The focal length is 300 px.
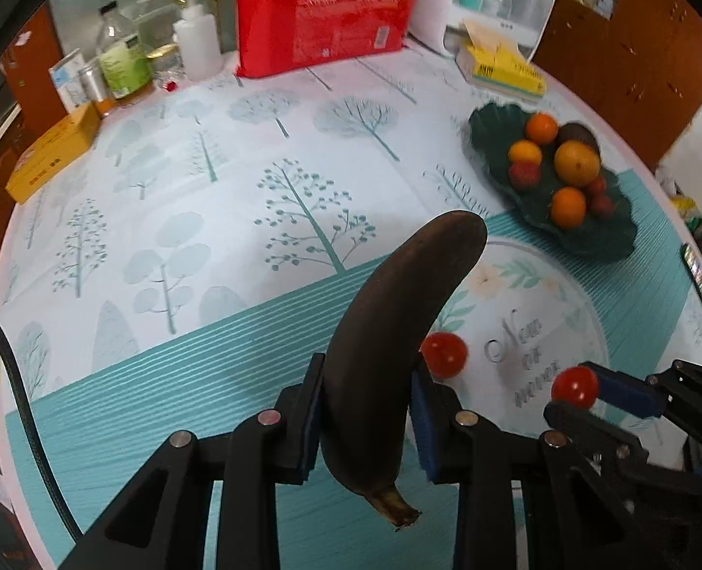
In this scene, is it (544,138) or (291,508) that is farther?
(544,138)

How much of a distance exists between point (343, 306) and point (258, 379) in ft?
0.24

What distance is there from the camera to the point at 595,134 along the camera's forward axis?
1.188 feet

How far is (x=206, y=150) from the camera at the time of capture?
0.26 m

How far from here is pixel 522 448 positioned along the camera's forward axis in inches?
2.58

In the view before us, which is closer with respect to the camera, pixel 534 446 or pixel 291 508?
pixel 534 446

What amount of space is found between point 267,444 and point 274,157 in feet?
0.81

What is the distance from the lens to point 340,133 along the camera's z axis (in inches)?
10.71

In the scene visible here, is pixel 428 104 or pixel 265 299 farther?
pixel 428 104

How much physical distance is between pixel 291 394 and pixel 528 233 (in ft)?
0.80

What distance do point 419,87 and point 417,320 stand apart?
368mm

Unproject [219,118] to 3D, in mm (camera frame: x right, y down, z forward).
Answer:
(-154, -193, 282)

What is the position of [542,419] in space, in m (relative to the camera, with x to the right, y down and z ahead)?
(0.135, 0.096, 0.165)

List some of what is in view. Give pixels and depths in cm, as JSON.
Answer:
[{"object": "blackened banana", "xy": [394, 326], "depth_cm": 10.4}]

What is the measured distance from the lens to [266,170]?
0.801 feet

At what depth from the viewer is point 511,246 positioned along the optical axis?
0.741 ft

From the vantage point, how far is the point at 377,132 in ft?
0.91

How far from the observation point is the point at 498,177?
23.4 cm
